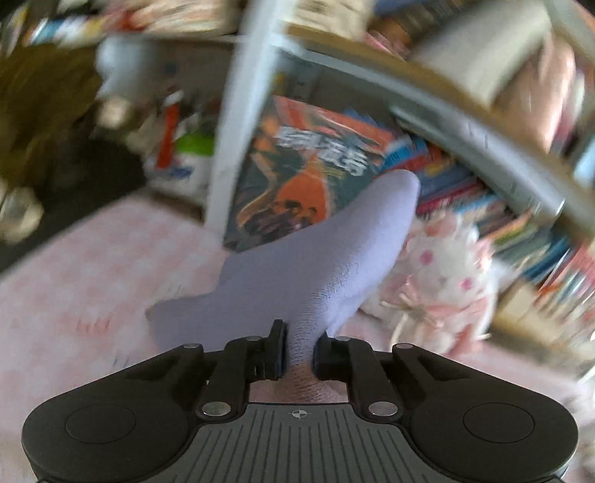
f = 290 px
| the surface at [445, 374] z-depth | 71 mm. |
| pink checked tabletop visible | Yep. |
